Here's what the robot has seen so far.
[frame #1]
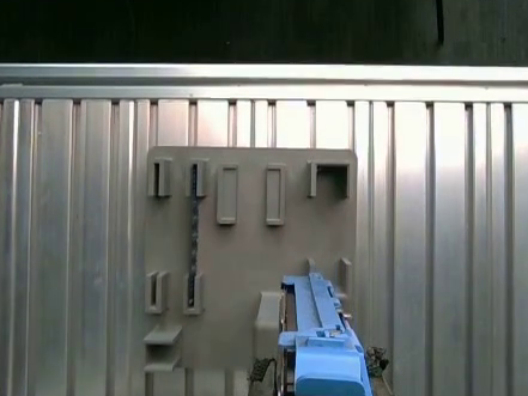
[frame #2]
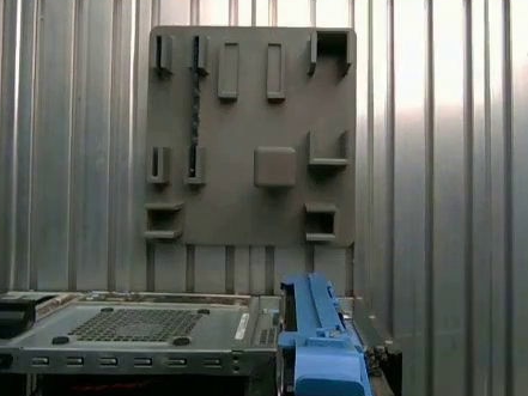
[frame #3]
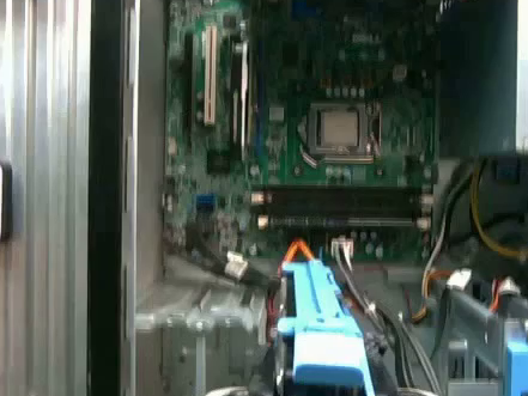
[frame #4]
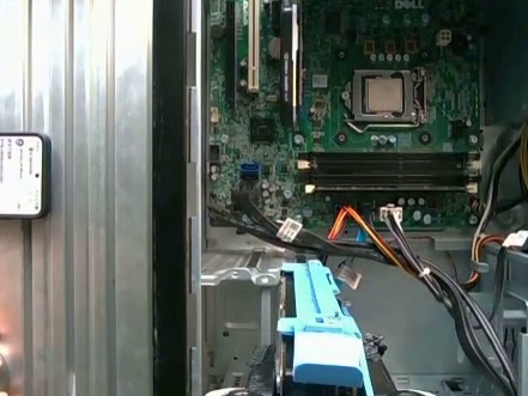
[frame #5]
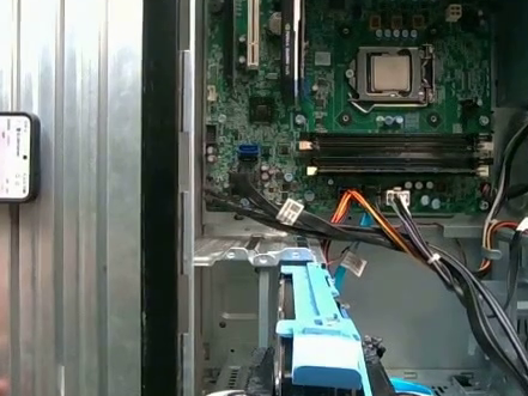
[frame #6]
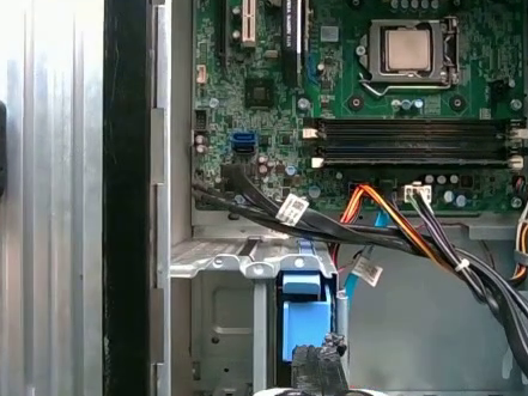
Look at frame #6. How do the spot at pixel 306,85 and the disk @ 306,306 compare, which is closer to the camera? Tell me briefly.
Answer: The nearer one is the disk @ 306,306.
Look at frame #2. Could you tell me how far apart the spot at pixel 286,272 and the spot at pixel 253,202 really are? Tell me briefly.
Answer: Somewhere around 7.6 cm.
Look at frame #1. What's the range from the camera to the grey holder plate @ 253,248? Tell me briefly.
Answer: I'd estimate 46.0 cm.
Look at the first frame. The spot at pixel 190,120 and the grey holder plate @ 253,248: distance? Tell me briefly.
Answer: Best guess: 14.2 cm.
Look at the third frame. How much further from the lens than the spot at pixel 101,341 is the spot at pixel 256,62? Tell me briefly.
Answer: The spot at pixel 256,62 sits 14.6 cm further back.
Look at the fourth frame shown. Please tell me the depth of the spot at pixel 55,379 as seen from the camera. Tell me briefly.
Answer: I'd estimate 46.2 cm.
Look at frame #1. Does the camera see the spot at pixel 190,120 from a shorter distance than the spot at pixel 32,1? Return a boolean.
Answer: true
